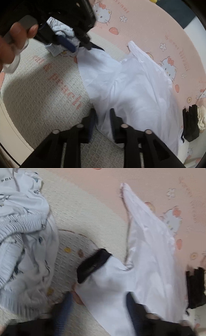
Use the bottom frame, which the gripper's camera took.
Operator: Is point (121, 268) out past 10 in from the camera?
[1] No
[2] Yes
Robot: [1] No
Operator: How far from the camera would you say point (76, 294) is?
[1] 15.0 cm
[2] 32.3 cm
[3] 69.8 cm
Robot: [1] 15.0 cm
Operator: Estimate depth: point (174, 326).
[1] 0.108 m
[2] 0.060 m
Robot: [2] 0.060 m
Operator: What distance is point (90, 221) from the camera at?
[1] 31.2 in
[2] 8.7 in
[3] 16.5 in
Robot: [2] 8.7 in
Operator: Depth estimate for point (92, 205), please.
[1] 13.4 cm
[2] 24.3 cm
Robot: [2] 24.3 cm
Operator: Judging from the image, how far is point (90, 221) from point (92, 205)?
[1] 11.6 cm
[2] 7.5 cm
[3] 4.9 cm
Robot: [3] 4.9 cm
